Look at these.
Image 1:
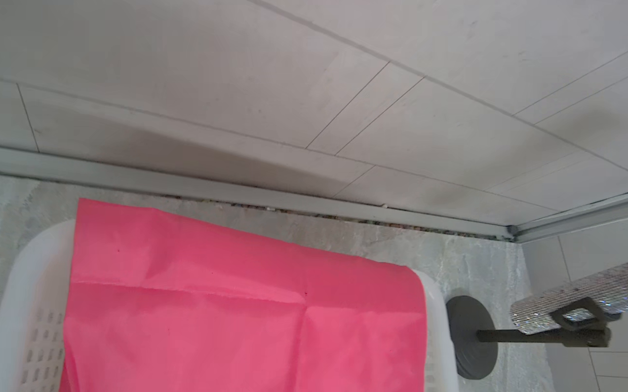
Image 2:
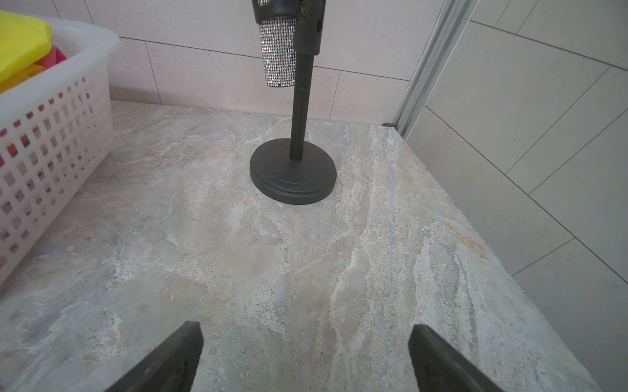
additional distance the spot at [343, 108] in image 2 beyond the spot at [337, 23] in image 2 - 3.7 inches
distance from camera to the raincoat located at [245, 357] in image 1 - 8.5 inches
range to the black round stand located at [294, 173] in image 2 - 10.6 inches
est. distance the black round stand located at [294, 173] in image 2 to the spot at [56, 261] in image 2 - 8.7 inches
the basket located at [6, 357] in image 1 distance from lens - 5.9 inches
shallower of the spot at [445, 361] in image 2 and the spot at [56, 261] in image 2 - The spot at [445, 361] in image 2
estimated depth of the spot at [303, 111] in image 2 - 9.3 inches
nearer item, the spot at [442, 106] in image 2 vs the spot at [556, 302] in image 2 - The spot at [556, 302] in image 2
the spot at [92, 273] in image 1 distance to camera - 7.4 inches
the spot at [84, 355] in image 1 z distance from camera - 7.0 inches
